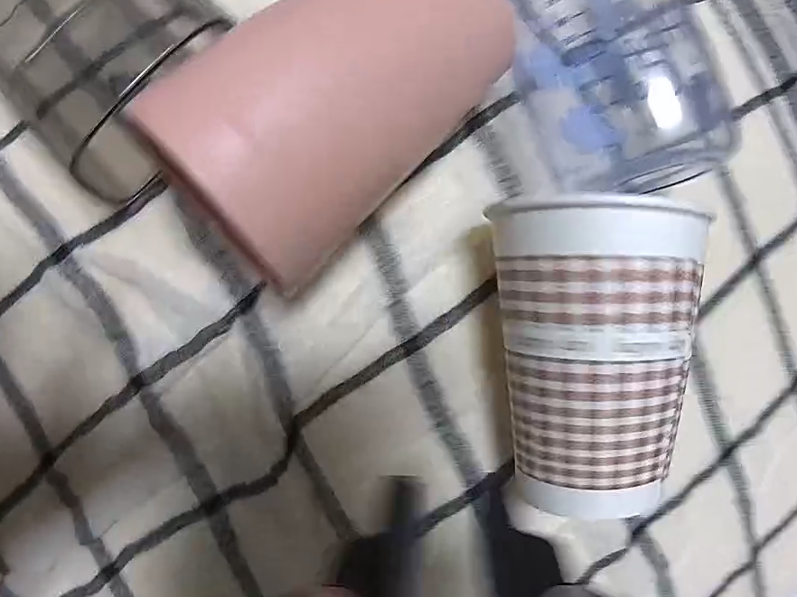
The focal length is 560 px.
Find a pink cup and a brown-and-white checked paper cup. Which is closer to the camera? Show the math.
Pink cup: pixel (289, 127), depth ≈ 12.0 cm
Brown-and-white checked paper cup: pixel (600, 278), depth ≈ 14.3 cm
Depths: 12.0 < 14.3
Closer: pink cup
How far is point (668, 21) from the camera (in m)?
0.150
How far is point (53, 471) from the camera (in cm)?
16.7
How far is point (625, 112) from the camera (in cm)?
17.7
